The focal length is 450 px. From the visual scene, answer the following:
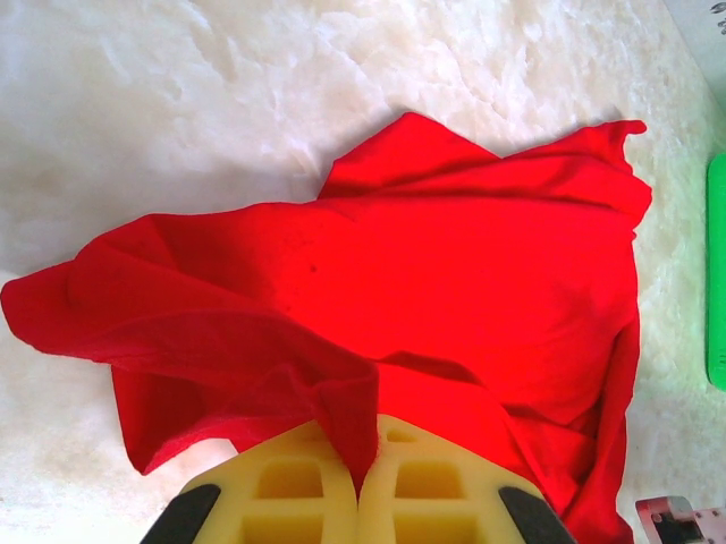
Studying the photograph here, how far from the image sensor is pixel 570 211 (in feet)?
1.088

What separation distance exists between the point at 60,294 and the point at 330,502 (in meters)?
0.147

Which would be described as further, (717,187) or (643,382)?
(717,187)

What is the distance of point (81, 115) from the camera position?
0.586 feet

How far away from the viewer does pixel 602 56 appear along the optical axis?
1.405ft

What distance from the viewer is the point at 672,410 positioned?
1.640 ft

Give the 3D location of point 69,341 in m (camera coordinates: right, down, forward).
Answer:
(-0.101, 0.023, 0.157)

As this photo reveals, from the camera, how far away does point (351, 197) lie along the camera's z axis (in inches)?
9.53

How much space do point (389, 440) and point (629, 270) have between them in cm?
38.0

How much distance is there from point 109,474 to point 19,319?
0.073 meters

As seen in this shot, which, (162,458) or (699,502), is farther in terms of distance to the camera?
(699,502)

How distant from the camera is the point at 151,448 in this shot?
181 millimetres

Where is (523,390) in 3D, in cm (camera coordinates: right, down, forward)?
(12.0, 8.2, 31.7)

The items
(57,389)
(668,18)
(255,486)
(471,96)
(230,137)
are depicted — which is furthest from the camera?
(668,18)

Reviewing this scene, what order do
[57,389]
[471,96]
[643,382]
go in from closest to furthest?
[57,389] < [471,96] < [643,382]

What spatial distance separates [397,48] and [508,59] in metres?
0.115

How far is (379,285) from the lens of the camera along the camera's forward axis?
0.249 meters

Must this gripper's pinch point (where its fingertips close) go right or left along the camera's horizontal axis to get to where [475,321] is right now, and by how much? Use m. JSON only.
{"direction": "right", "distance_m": 0.077}

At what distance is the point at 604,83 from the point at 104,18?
429 millimetres

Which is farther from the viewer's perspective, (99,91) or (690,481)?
(690,481)

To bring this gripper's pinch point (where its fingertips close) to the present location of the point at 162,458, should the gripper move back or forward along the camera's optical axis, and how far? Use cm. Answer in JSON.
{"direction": "forward", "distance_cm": 9.1}

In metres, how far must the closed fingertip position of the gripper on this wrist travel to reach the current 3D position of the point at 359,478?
0.028

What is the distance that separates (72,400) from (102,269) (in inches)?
2.23

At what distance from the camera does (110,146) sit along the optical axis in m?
0.185

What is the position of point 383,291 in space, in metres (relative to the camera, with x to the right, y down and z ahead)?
(0.016, 0.009, 0.252)

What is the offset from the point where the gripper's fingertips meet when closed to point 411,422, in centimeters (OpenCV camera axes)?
(3.1, 5.0, 16.4)

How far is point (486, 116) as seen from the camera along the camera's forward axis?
12.79 inches
